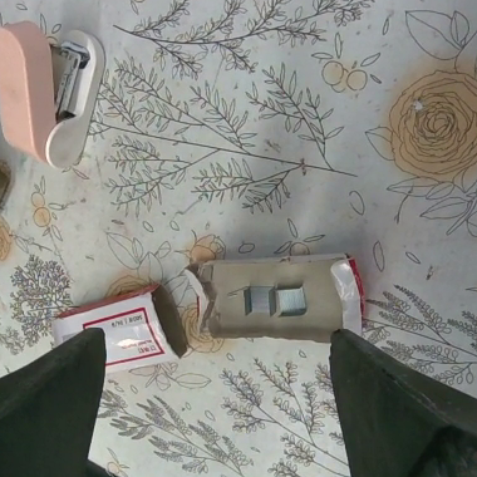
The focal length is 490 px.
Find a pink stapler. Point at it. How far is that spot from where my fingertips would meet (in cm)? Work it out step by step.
Where the fingertips would meet: pixel (216, 339), depth ≈ 14.9 cm
Pink stapler: pixel (48, 84), depth ≈ 22.0 cm
Ahead = object depth - fingertip depth = 22.0 - 14.9 = 7.1 cm
Right of the fingertips ≈ -7.6 cm
Down from the fingertips ≈ -10.6 cm
Total distance = √(ahead² + right² + down²) = √(7.1² + (-7.6)² + (-10.6)²) = 14.9 cm
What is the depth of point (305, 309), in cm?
22.6
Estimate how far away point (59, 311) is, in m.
0.290
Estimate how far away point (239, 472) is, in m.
0.261
